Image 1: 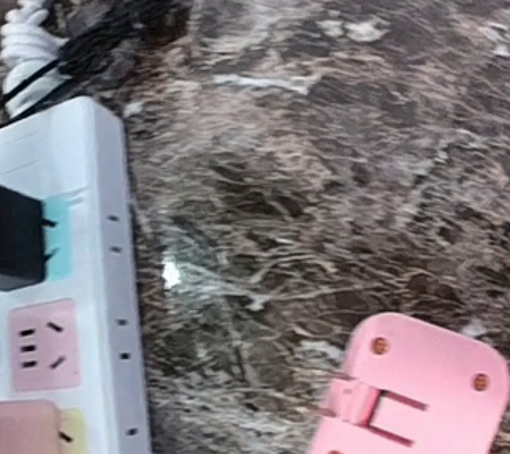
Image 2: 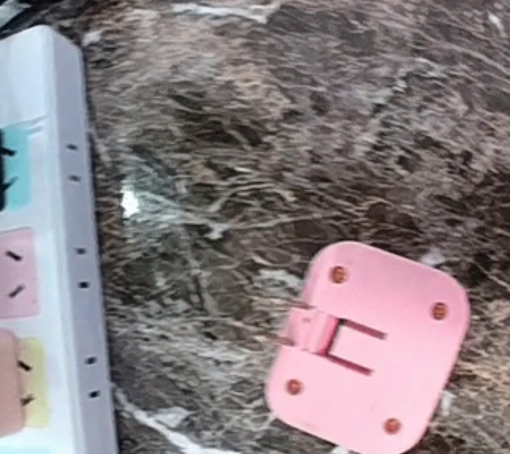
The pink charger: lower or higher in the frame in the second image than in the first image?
Higher
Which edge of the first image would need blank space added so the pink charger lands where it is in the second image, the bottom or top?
Bottom
